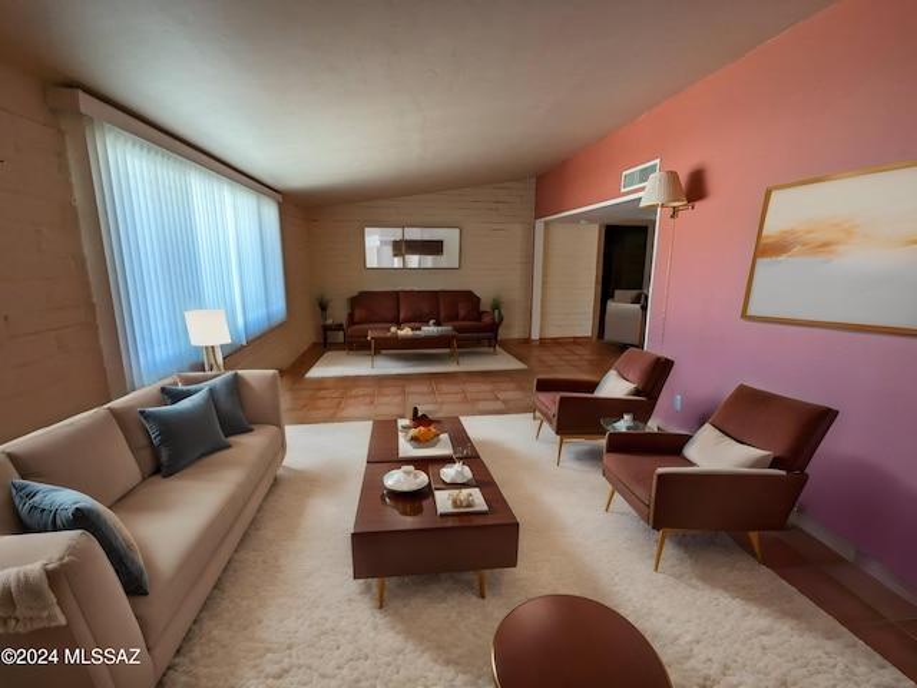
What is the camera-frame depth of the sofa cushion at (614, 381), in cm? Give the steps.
Opposite edges: (595, 388), (636, 388)
Physical span across the view: about 33.2 cm
Span in pixels = 636 - 595 = 41 px
Focal length: about 410 px
Distance = focal length * physical span / span in pixels = 410 * 33.2 / 41 = 332.0 cm
